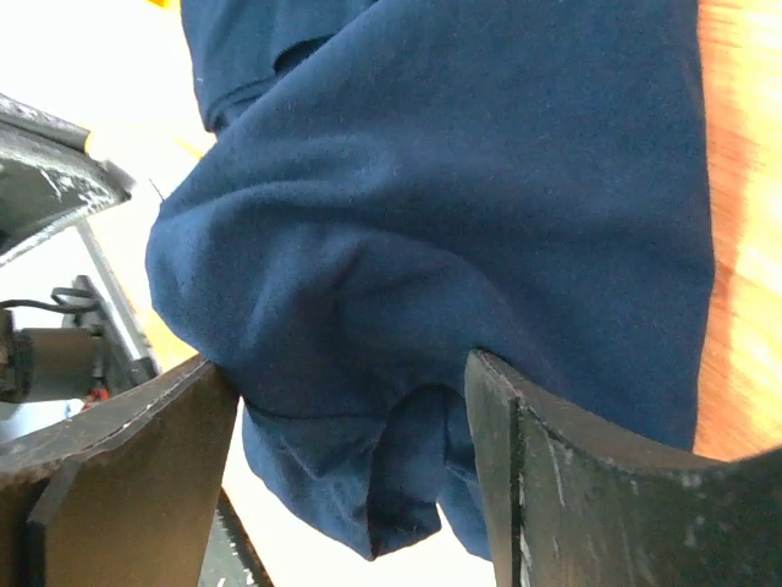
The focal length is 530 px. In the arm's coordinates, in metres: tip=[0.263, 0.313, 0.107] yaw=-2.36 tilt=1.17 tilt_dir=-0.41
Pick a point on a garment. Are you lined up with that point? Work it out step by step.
Garment: pixel (440, 204)
Where the gripper would land, going straight down: (351, 353)
Gap right in the image ≈ 0.028 m
Gap up in the image ≈ 0.040 m
Image right, in the arm's axes = (cos(yaw), sin(yaw)) = (cos(-2.36), sin(-2.36)) = (-0.710, -0.704)
Image up, in the arm's axes = (-sin(yaw), cos(yaw)) = (0.704, -0.710)
Move = gap right × image right + gap up × image up = 0.028 × (-0.710, -0.704) + 0.040 × (0.704, -0.710) = (0.008, -0.048) m
Target = tip + move = (0.263, 0.313) + (0.008, -0.048) = (0.271, 0.265) m
Distance to move = √(0.008² + (-0.048)²) = 0.049 m
Lined up (within 0.02 m)? 0.049 ≥ 0.02, so no
